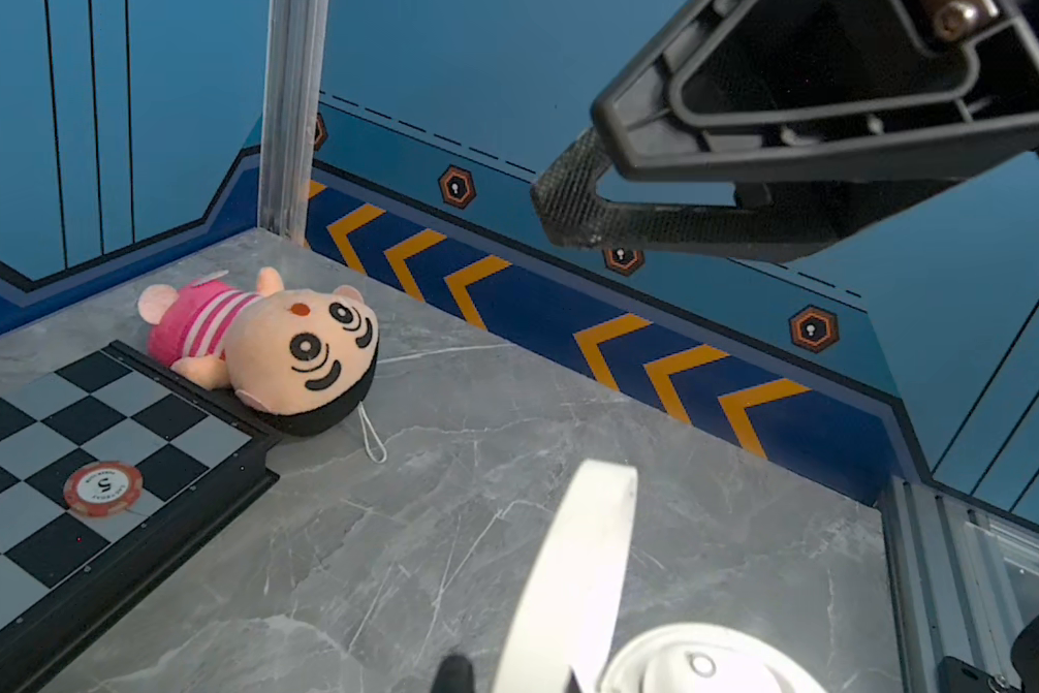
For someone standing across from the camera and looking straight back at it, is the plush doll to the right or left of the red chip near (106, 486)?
left
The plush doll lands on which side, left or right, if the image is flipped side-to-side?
right
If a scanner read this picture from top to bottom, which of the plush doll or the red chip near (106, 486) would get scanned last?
the red chip
